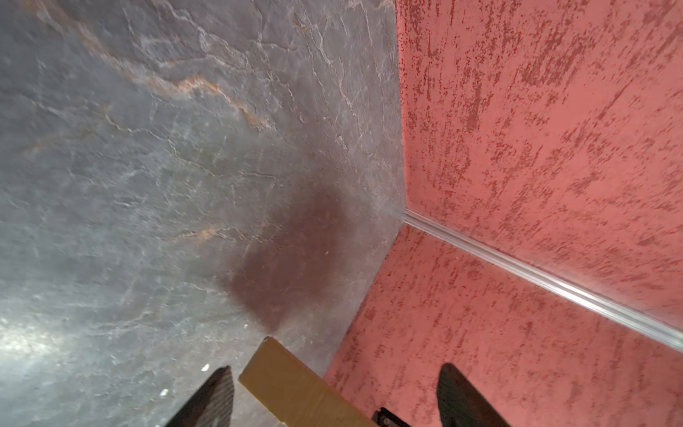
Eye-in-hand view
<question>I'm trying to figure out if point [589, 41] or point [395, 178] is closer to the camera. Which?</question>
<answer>point [589, 41]</answer>
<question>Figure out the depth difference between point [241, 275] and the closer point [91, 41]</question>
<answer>17.6 cm</answer>
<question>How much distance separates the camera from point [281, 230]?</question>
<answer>34.9 cm</answer>
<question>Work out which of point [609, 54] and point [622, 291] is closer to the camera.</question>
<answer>point [609, 54]</answer>
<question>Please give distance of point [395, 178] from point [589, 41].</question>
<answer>39.5 cm</answer>
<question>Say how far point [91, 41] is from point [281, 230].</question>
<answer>23.8 cm</answer>
